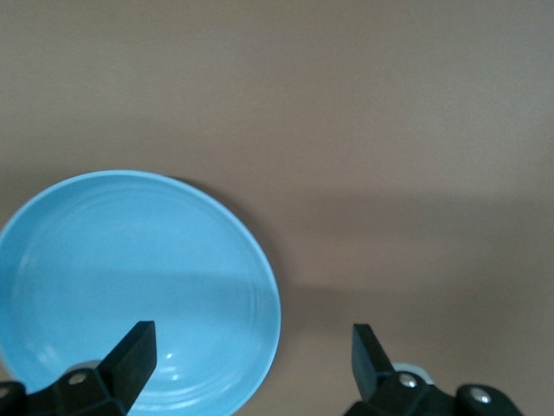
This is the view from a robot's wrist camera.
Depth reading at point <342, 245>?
0.237m

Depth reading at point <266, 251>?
0.240m

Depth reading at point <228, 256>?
0.234m

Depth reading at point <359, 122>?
0.220m

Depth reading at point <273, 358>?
0.236m

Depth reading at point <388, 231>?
0.234m

